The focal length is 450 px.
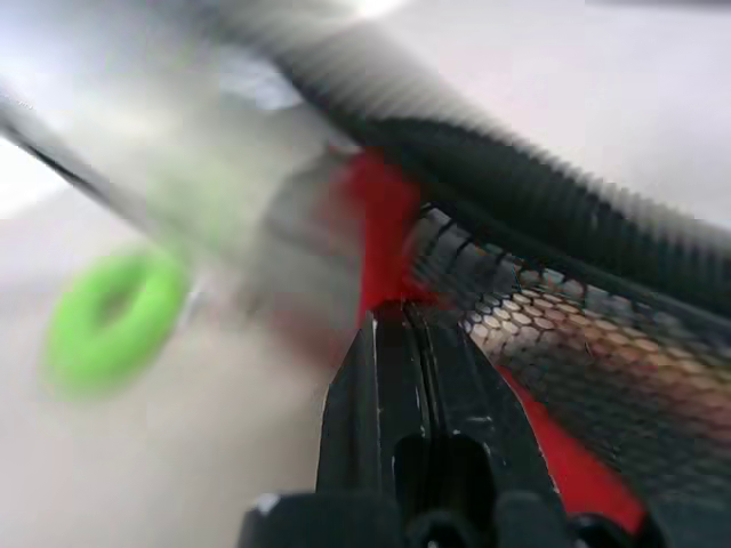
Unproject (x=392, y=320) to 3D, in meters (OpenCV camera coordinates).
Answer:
(0.005, 0.007, 0.080)

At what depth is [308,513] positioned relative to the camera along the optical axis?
1.97 inches

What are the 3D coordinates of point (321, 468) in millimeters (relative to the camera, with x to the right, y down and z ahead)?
(-6, 26, 62)

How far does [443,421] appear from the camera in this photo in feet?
0.201

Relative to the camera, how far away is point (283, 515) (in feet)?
0.162

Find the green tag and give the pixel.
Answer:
(113, 320)

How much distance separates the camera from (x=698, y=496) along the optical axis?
13.0cm

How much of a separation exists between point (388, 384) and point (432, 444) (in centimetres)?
1.1

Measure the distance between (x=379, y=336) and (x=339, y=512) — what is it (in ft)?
0.100

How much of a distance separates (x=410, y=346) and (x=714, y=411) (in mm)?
122

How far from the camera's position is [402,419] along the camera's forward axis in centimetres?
6.1

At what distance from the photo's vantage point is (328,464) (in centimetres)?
6.1

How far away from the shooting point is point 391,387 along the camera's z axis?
0.065 metres

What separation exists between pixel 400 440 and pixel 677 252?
104 mm

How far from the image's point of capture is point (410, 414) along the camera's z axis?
6.2 centimetres
